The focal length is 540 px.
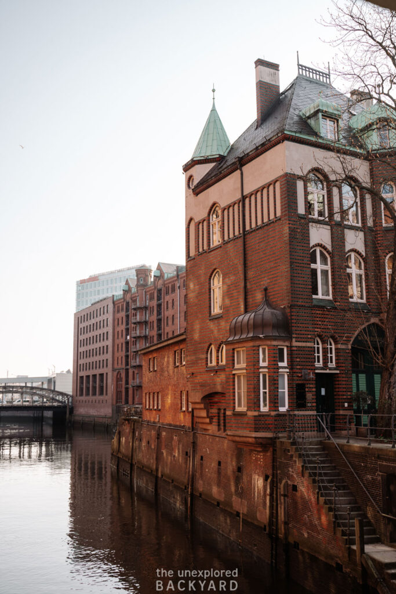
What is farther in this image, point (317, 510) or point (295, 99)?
point (295, 99)

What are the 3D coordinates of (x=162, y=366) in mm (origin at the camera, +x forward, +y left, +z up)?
(37750, 2487, -4912)

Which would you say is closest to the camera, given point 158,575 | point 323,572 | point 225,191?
point 323,572

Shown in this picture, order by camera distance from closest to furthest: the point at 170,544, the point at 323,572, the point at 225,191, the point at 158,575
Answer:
the point at 323,572 → the point at 158,575 → the point at 170,544 → the point at 225,191

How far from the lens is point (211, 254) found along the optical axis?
26.9 m

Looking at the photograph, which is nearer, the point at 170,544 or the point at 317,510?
the point at 317,510

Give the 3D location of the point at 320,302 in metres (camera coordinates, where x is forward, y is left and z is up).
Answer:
(21.58, -4.92, -0.22)

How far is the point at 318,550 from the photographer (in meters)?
15.7

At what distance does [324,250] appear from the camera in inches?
882

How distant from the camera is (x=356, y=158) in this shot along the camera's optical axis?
23.8m

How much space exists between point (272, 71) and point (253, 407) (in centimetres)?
1764

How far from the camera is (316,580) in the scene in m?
15.3

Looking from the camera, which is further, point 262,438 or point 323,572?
point 262,438

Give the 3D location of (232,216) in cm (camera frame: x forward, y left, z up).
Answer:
(2531, -164, 381)

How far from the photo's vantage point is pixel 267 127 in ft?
83.6

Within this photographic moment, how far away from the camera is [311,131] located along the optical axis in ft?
75.6

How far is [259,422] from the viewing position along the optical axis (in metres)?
19.7

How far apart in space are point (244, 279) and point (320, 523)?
10905 millimetres

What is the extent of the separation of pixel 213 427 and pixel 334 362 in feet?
24.0

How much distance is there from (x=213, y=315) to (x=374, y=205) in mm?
8946

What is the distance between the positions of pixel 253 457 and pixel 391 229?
38.0 ft

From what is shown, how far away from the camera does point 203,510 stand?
25.4 m

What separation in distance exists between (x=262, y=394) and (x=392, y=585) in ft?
27.0
